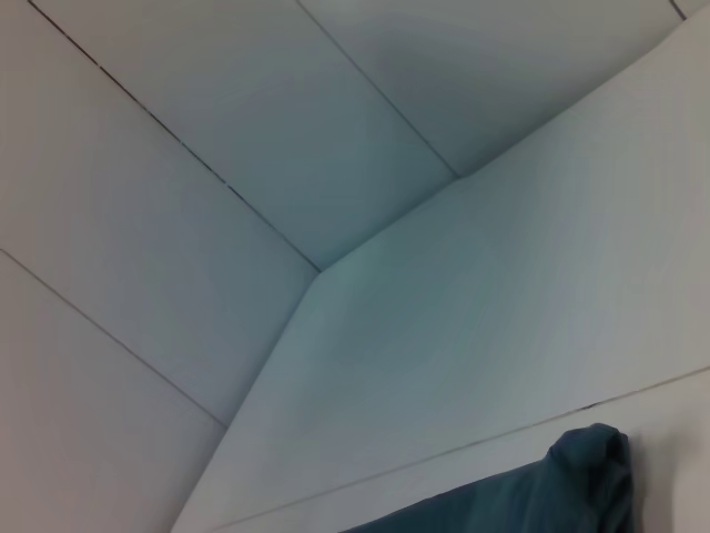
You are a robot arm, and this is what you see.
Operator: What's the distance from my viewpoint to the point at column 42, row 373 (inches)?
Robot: 36.2
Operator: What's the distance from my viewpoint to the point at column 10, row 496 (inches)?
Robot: 33.5
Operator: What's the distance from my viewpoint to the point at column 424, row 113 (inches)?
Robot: 40.2
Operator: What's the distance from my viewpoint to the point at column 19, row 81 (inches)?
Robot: 40.6
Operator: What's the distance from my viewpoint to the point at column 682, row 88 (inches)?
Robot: 28.6
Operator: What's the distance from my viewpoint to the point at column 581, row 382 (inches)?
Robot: 19.9
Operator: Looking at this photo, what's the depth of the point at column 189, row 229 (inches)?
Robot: 44.9
